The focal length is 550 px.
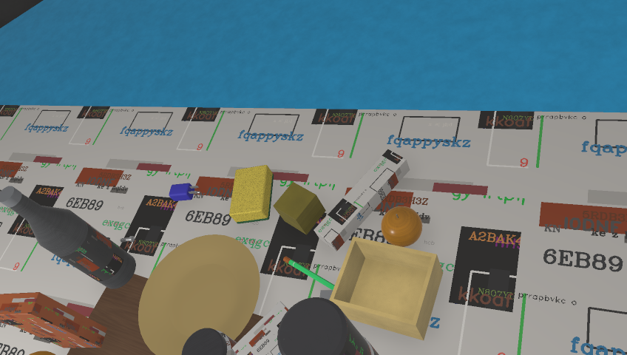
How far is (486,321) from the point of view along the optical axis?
82.1 centimetres

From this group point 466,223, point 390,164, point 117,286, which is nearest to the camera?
point 466,223

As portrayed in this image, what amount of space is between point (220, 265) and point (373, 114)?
0.425 metres

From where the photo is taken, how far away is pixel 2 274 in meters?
1.208

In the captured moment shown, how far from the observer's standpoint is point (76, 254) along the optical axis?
38.17 inches

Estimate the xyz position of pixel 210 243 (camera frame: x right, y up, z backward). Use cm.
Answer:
(-19.6, -12.6, -104.4)

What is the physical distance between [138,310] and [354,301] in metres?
0.403

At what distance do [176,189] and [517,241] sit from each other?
0.670 metres

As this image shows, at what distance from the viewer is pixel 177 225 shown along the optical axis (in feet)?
3.677

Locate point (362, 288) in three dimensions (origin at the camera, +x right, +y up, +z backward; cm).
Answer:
(8.1, -18.3, -91.1)

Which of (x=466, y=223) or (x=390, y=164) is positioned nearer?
(x=466, y=223)

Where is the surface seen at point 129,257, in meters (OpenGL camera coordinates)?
(-0.364, -0.157, -1.086)

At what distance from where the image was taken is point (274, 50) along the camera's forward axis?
2.513 meters

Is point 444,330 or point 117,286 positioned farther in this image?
point 117,286

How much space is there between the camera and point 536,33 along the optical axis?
206.9cm

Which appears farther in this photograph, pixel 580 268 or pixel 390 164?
pixel 390 164

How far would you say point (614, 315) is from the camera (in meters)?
0.769

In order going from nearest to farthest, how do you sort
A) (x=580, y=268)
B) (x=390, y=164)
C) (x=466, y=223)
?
(x=580, y=268), (x=466, y=223), (x=390, y=164)

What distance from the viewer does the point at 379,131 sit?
1.084m

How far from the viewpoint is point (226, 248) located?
3.375ft

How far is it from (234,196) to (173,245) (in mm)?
164

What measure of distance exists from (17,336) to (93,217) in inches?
10.93

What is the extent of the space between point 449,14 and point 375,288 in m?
1.681
